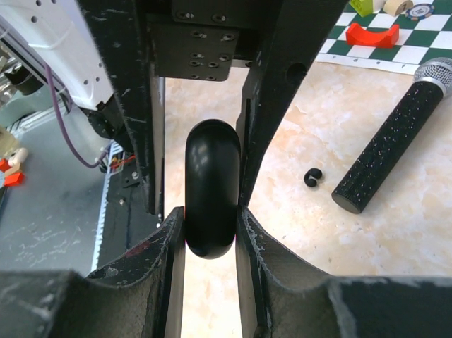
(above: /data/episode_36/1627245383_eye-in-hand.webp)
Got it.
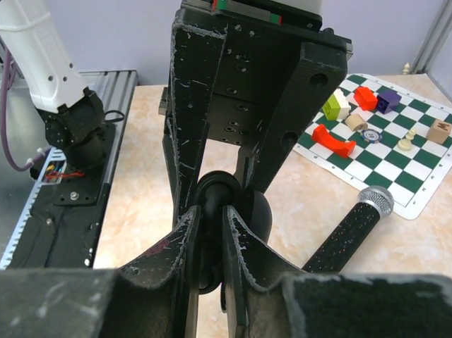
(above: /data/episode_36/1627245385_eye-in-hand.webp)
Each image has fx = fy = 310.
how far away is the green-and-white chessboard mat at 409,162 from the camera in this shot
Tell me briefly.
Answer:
The camera is 55.3 centimetres from the green-and-white chessboard mat at 409,162.
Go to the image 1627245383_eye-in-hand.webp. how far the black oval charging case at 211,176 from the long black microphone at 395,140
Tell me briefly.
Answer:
Approximately 31.3 centimetres.
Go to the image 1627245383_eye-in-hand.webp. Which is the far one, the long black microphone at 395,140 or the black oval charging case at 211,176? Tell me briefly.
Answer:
Farther: the long black microphone
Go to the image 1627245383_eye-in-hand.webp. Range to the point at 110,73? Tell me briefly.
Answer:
I'd estimate 11.4 centimetres.
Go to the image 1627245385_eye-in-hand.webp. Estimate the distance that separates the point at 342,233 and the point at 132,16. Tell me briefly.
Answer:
Approximately 61.1 centimetres.
